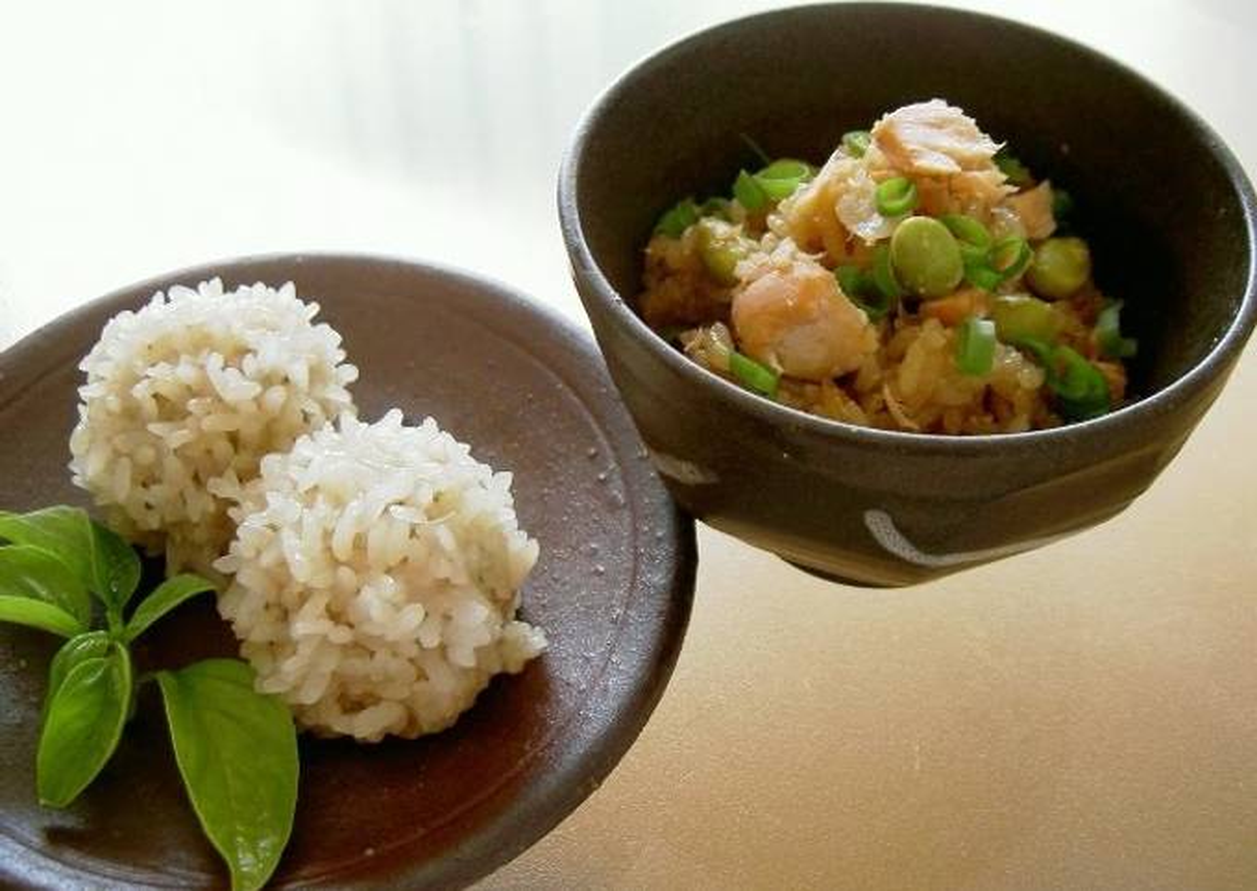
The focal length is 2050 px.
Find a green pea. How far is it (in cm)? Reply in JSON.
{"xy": [927, 257], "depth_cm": 34.3}
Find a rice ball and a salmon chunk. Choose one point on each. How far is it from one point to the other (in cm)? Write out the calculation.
Rice ball: at (379, 579), depth: about 32.9 cm
Salmon chunk: at (932, 139), depth: about 35.5 cm
Offset in the image plane: about 11.9 cm
Depth offset = 35.5 - 32.9 = 2.6 cm
Straight-line distance = sqrt(offset in the image plane^2 + depth offset^2) = sqrt(11.9^2 + 2.6^2) = 12.2 cm
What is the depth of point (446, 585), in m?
0.336
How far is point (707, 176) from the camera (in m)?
0.390
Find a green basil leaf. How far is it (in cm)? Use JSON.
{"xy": [82, 725], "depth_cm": 32.6}
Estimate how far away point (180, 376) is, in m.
0.355
